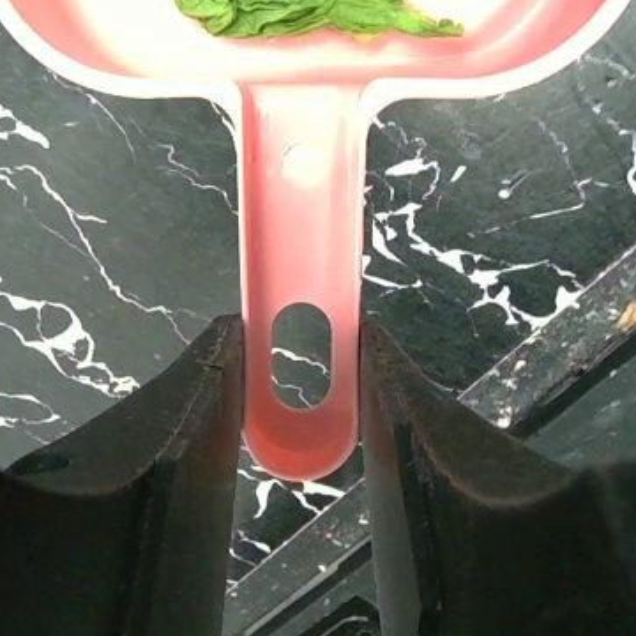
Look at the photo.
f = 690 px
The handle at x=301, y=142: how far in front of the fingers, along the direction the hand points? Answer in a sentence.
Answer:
For the fingertips to be even with the handle at x=301, y=142, the arm must advance 2.1 cm.
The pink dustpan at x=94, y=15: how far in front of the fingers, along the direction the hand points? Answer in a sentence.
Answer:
For the fingertips to be even with the pink dustpan at x=94, y=15, the arm must advance 7.2 cm.
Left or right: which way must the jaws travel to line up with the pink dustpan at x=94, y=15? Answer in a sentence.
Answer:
To bring the tool in line with the pink dustpan at x=94, y=15, nudge it left.
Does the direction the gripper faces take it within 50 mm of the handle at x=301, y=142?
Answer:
Yes.
